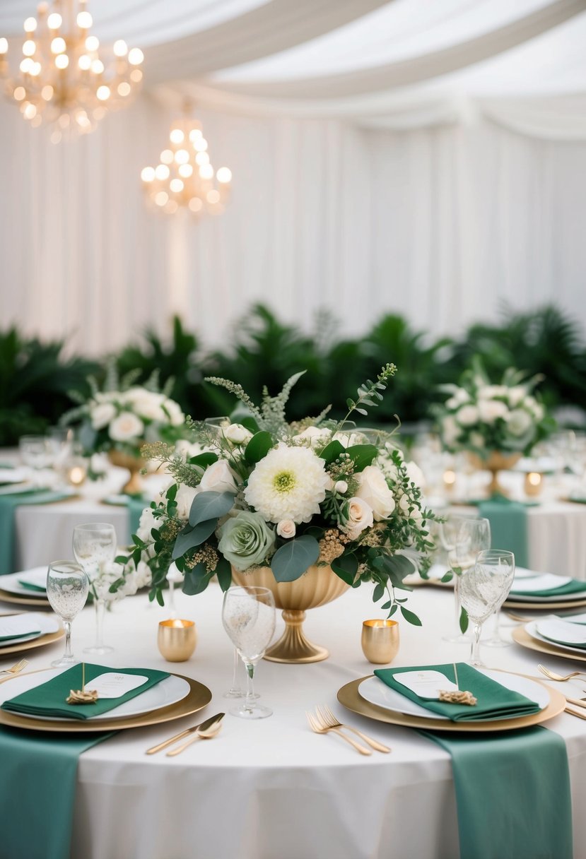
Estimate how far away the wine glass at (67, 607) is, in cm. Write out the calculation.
Edges: (67, 560), (67, 666)
True span ≈ 18.7 cm
Span in the image = 666 − 560 = 106 px
Focal length ≈ 900 px
Distance from the camera = focal length × true span ÷ span in the image = 900 × 18.7 ÷ 106 = 158.8 cm
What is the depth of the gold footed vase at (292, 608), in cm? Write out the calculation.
Edges: (236, 583), (347, 584)
True span ≈ 21.1 cm
Span in the image = √((347 − 236)² + (584 − 583)²) = 111 px
Distance from the camera = focal length × true span ÷ span in the image = 900 × 21.1 ÷ 111 = 171.1 cm
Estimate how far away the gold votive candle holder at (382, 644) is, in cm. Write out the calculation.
Edges: (378, 619), (378, 665)
True span ≈ 8.7 cm
Span in the image = 665 − 619 = 46 px
Distance from the camera = focal length × true span ÷ span in the image = 900 × 8.7 ÷ 46 = 170.2 cm
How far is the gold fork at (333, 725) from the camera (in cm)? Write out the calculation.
Edges: (316, 709), (387, 754)
True span ≈ 13.1 cm
Span in the image = √((387 − 316)² + (754 − 709)²) = 84 px
Distance from the camera = focal length × true span ÷ span in the image = 900 × 13.1 ÷ 84 = 140.4 cm
